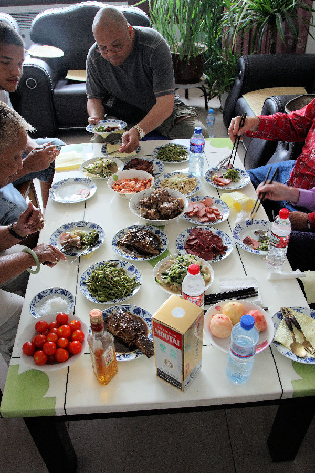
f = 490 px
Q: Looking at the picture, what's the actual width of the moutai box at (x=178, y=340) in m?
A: 0.12
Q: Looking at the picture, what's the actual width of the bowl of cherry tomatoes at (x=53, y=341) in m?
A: 0.20
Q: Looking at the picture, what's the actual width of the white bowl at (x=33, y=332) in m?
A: 0.20
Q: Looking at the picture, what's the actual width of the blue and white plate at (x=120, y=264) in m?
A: 0.21
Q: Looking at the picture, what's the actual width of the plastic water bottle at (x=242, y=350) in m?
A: 0.07
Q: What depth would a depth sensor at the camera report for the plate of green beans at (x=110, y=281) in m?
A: 1.57
